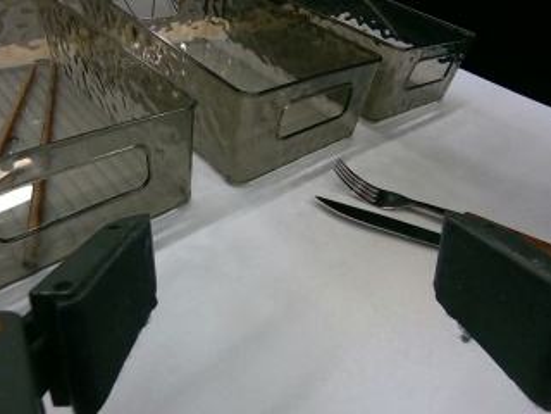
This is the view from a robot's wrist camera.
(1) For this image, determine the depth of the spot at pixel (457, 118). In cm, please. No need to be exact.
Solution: 44cm.
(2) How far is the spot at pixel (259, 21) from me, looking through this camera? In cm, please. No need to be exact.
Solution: 40cm.
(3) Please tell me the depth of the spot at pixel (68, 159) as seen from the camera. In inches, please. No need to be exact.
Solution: 7in.
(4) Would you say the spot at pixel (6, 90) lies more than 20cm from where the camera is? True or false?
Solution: True.
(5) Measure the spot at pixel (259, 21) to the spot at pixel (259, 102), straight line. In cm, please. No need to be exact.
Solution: 21cm.
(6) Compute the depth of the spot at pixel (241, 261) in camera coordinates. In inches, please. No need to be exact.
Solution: 9in.
